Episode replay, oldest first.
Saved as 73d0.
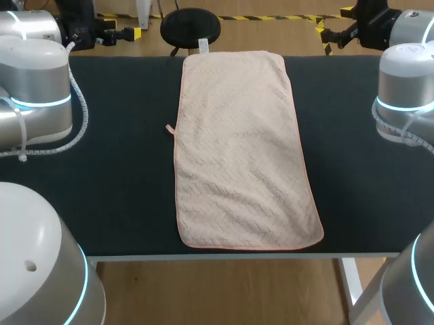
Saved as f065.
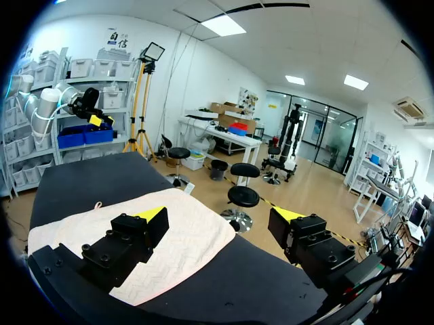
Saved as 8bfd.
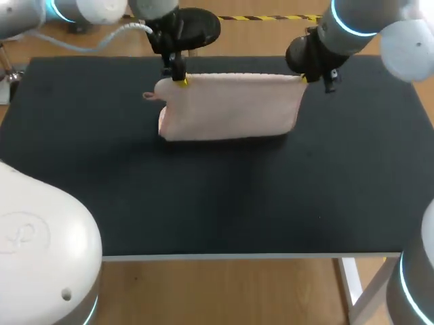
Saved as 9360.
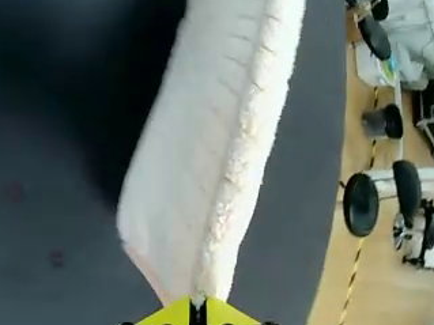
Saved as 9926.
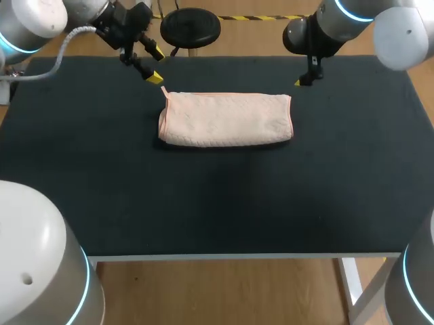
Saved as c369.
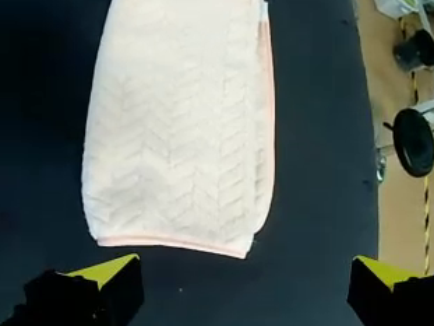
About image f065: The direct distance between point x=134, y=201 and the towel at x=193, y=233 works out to 242 millimetres.
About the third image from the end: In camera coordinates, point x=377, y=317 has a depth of 1924 millimetres.
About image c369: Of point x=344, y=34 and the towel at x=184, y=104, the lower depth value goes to the towel at x=184, y=104.
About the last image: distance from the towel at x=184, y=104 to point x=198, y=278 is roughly 180 millimetres
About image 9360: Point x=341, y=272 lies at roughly 1664 millimetres from the camera.
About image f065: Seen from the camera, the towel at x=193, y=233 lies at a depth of 364 millimetres.
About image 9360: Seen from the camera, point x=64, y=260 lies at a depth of 254 millimetres.
